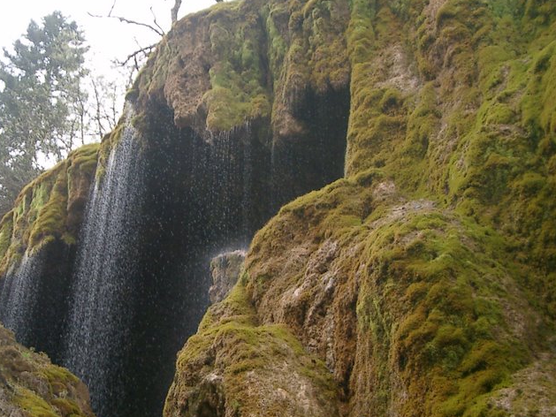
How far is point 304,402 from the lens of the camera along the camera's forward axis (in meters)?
5.96

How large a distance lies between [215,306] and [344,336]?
8.58 ft

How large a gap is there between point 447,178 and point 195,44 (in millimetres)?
9180

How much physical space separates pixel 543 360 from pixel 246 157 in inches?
353

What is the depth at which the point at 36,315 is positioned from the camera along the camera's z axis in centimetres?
1691

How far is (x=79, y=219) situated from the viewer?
1705 centimetres

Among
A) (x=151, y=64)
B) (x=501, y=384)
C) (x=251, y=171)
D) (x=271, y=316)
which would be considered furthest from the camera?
(x=151, y=64)

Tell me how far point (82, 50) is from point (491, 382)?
3253 cm

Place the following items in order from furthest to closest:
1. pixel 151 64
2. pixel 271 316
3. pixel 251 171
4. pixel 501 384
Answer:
1. pixel 151 64
2. pixel 251 171
3. pixel 271 316
4. pixel 501 384

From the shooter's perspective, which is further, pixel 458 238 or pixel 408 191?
pixel 408 191

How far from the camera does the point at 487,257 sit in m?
6.13

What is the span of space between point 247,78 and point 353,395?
9.27 meters

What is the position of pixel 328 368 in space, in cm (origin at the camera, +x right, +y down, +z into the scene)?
(53, 174, 656)

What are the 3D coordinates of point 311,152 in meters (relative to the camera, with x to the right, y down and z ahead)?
(0.67, -1.16, 12.37)

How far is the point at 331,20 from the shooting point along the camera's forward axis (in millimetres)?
11904

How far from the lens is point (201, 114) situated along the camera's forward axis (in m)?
13.7

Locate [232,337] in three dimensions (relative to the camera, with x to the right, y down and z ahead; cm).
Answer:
(-51, 142, 659)

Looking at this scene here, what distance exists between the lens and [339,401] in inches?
244

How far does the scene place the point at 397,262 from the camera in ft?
19.7

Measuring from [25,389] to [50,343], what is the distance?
318 inches

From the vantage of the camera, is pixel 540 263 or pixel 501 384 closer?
pixel 501 384

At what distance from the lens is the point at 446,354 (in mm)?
5206

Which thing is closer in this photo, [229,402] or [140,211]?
[229,402]
